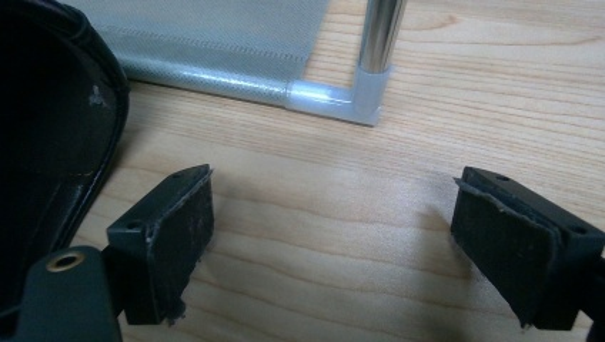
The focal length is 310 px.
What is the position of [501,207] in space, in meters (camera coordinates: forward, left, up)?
(0.072, -0.046, -0.009)

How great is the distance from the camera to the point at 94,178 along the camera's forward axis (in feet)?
0.366

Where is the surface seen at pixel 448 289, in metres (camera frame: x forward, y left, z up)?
(0.096, -0.046, -0.037)

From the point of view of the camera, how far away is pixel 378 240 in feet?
0.340

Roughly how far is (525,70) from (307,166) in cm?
10.9

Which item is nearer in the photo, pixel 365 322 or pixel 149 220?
pixel 149 220

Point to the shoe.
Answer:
(49,128)

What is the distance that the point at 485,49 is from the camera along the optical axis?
144 millimetres

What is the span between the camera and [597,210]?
0.353 feet

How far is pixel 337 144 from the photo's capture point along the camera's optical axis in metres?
0.120

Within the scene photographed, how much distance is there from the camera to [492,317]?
0.304ft

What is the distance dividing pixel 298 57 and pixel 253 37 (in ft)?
0.085

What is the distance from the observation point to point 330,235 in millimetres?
104

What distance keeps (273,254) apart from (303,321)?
0.073 feet

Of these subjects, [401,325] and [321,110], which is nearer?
[401,325]

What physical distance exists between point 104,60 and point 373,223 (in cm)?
10.0

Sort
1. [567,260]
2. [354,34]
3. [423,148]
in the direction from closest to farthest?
[567,260] < [423,148] < [354,34]

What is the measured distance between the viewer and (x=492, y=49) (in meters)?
0.144
